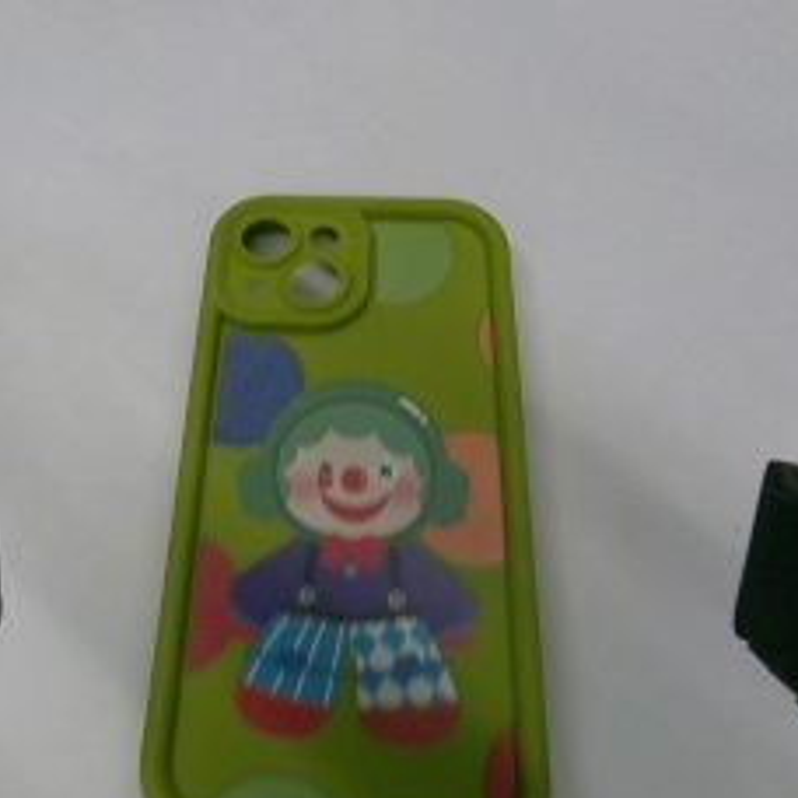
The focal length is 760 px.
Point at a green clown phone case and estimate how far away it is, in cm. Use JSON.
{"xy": [344, 719], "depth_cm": 14.5}
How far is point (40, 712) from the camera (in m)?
0.16
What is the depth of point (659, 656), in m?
0.15
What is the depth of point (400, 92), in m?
0.23
